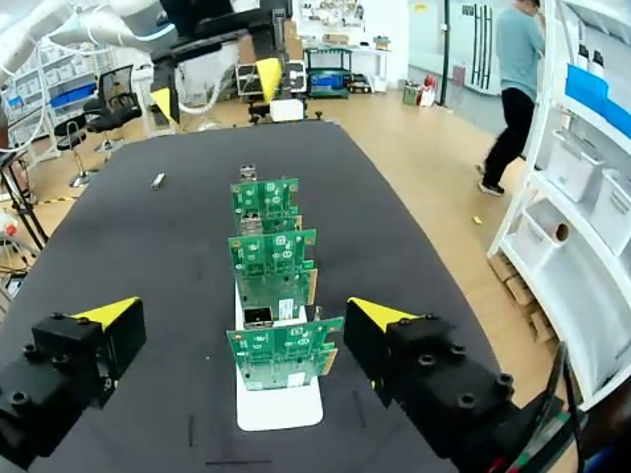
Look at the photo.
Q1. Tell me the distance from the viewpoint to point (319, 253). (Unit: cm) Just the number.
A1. 39.5

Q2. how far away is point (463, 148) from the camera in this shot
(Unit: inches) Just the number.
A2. 97.4

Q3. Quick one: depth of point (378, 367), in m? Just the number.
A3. 0.087

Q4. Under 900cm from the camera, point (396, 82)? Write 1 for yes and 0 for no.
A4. 1

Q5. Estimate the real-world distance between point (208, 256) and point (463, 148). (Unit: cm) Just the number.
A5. 283.7

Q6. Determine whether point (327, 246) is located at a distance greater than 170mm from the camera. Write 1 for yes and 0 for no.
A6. 1

